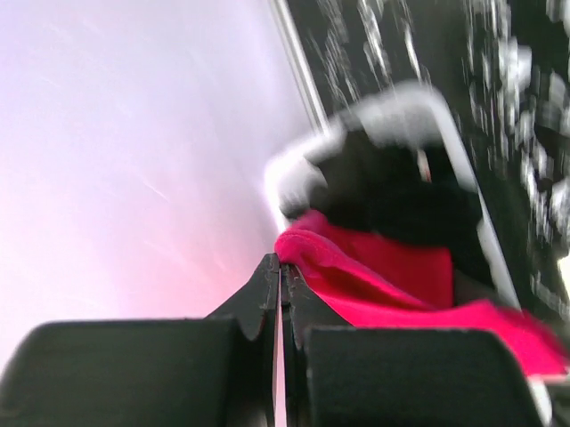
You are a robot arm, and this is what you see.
| measured depth of the spot at pixel (494, 104) | 37.4 cm |
| depth of the spot at pixel (66, 60) | 35.6 cm |
| greater camera distance (the spot at pixel (85, 86), the spot at pixel (232, 180)) | the spot at pixel (232, 180) |
